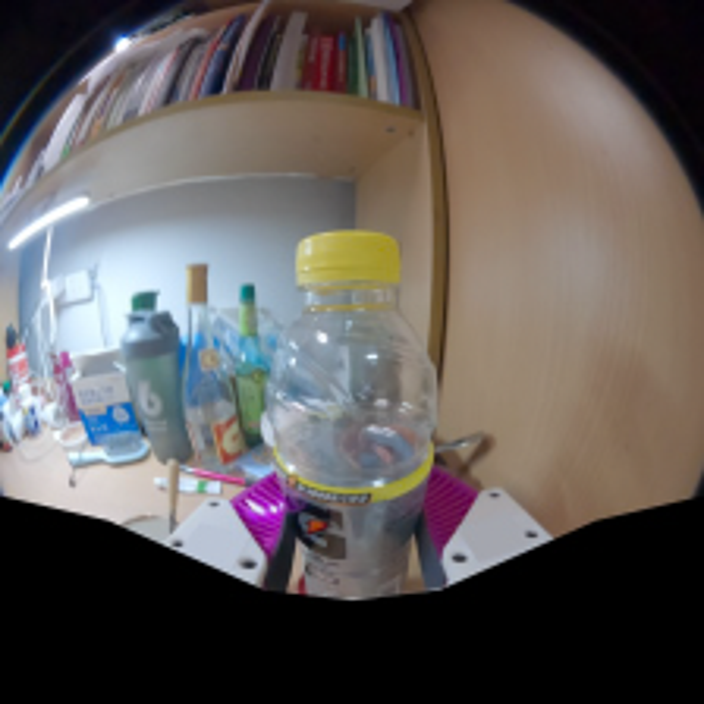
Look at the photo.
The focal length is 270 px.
Operator: Need depth of the pale wooden panel at (x=567, y=284) from the camera. (in millimeters)
Robot: 146 millimeters
Operator: what depth is point (x=293, y=218) at
(in millimeters)
Robot: 561 millimeters
Operator: Is point (x=139, y=454) nearer the camera than point (x=548, y=517) is?
Robot: nope
Operator: Point (x=177, y=473) is how far from the camera, in millimeters?
Robot: 182 millimeters
Operator: So is point (x=457, y=158) further from the camera than 100 millimeters, would you say?
Robot: yep
Operator: If I'm looking through this camera, how far away is point (x=130, y=278), in millimeters?
Robot: 468 millimeters
Operator: What's the depth to point (x=149, y=407), in millimeters?
Robot: 291 millimeters
